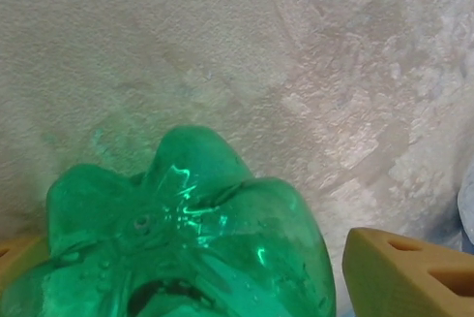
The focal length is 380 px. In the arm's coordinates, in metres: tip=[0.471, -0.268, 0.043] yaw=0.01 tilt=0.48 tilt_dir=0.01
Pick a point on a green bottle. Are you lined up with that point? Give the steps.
Green bottle: pixel (176, 258)
Spot straight below the gripper: (162, 200)
Error right in the picture ~ -0.013 m (measured in the arm's xy plane; from this camera angle, the point appears right of the landing spot)
Error up in the picture ~ 0.019 m (measured in the arm's xy plane; from this camera angle, the point appears below the landing spot)
Picture right, in the arm's axes = (cos(yaw), sin(yaw)) = (cos(0.01), sin(0.01)) = (1.000, 0.010)
Picture up, in the arm's axes = (-sin(yaw), cos(yaw)) = (-0.010, 1.000)
Move = error right * picture right + error up * picture up = -0.013 * (1.000, 0.010) + 0.019 * (-0.010, 1.000) = (-0.013, 0.019) m
New position = tip + move = (0.471, -0.268) + (-0.013, 0.019) = (0.458, -0.249) m
Length of the move = sqrt((-0.013)**2 + 0.019**2) = 0.023 m
Lined up (within 0.02 m)? 0.023 >= 0.02, so no
